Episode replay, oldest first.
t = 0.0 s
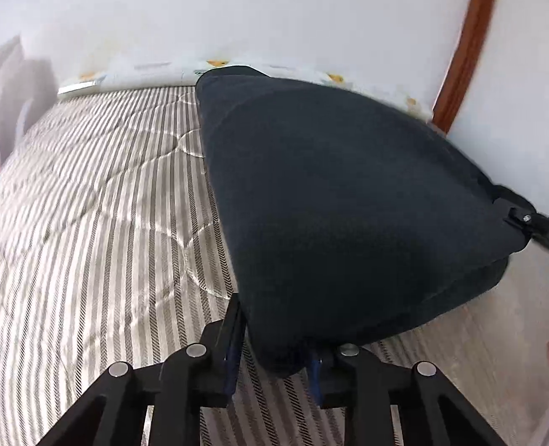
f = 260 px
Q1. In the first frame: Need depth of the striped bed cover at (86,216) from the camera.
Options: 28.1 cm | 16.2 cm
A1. 16.2 cm

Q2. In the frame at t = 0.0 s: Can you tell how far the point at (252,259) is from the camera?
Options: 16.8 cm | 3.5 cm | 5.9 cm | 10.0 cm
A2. 10.0 cm

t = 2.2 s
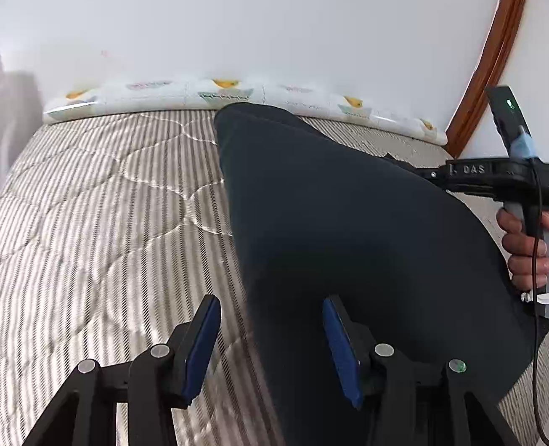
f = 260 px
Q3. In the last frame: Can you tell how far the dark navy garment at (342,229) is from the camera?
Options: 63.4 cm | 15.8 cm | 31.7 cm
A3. 15.8 cm

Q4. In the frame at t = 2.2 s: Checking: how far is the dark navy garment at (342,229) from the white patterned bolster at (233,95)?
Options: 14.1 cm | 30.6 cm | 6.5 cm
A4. 30.6 cm

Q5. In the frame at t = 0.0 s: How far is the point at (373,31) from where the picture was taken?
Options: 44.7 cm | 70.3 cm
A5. 44.7 cm

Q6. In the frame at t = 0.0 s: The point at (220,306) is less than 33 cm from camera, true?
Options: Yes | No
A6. Yes

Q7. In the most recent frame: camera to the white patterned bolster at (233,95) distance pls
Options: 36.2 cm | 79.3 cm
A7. 36.2 cm

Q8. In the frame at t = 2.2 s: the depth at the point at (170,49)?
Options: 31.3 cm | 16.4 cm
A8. 31.3 cm

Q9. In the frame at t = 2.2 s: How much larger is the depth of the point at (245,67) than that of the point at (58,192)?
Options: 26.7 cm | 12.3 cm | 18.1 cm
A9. 18.1 cm

